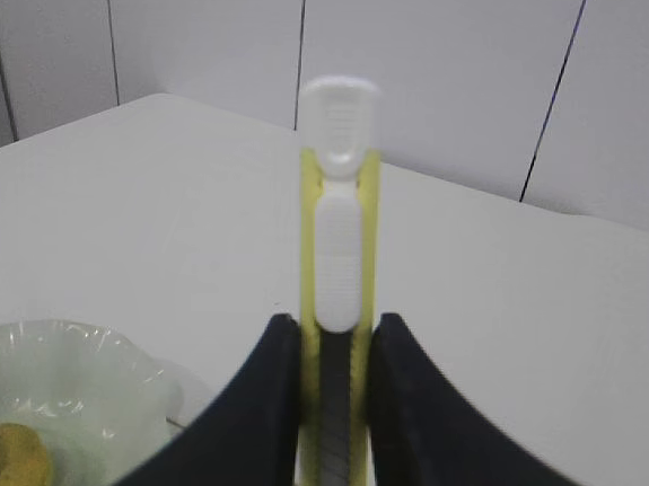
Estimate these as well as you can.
please estimate depth for the surface at 221,209
a: 0.401 m
b: 0.730 m
c: 1.330 m
d: 2.422 m
=> b
How far is the yellow knife at 338,224 from me, looking through this camera?
a: 0.100 m
b: 0.063 m
=> a
From the camera's point of view, is the surface at 483,127 or the surface at 35,461 farther away?
a: the surface at 35,461
b: the surface at 483,127
=> b
Can you tell me whether the surface at 473,97 or the surface at 428,398 is closer to the camera?
a: the surface at 473,97
b: the surface at 428,398
=> b
